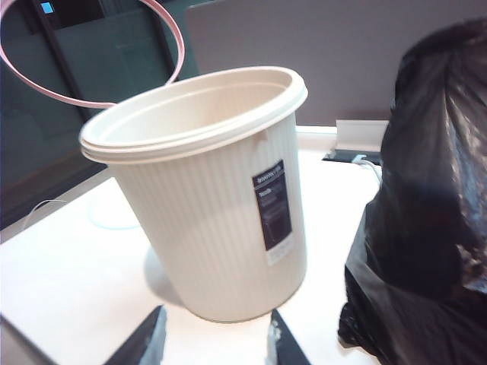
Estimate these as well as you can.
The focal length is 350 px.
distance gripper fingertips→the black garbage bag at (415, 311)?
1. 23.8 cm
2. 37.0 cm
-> 1.
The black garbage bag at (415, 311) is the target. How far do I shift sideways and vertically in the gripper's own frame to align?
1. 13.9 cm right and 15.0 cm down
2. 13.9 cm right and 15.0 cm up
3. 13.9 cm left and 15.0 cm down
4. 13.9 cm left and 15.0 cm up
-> 1.
